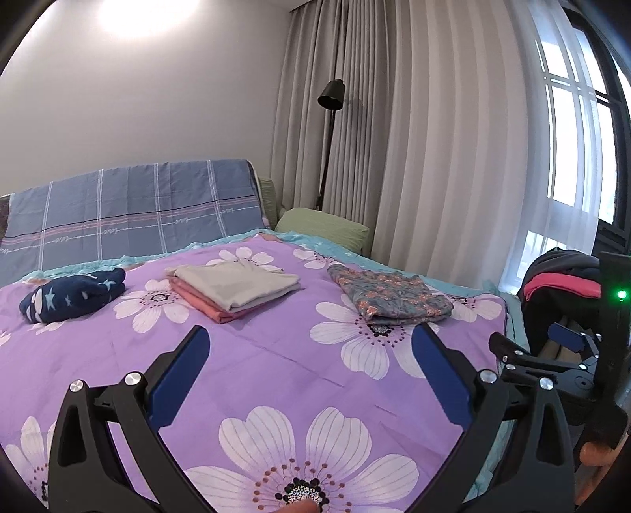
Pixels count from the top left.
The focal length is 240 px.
**Question:** Report the depth value at the purple bedspread at <276, 354>. (Unit: mm)
**Answer:** About 352 mm

**Question:** I need the actual distance from the purple bedspread at <276, 354> to the pillow at <323, 227>, not the on-screen one. (Unit: mm)
**Answer:** About 860 mm

**Question:** The pillow at <323, 227> — depth, in mm?
**Answer:** About 1153 mm

**Question:** What is the Euclidean distance between pixel <298, 389> and pixel <349, 145>, in mm?
**Answer:** About 1160 mm

